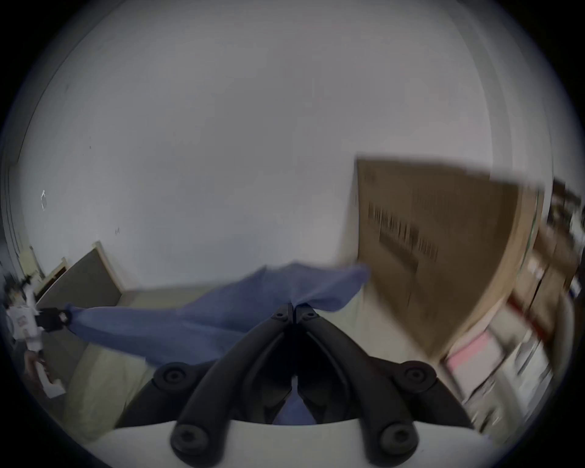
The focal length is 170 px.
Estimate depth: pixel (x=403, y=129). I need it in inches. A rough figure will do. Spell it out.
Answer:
Twenty-three inches.
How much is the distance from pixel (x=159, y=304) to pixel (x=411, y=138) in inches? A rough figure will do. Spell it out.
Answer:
Fifty-six inches.
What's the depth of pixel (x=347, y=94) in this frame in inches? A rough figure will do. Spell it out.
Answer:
Twenty-one inches.
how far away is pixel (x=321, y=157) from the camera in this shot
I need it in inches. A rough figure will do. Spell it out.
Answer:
Twenty-five inches.
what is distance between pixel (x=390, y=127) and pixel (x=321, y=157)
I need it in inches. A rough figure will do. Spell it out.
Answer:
Fourteen inches.
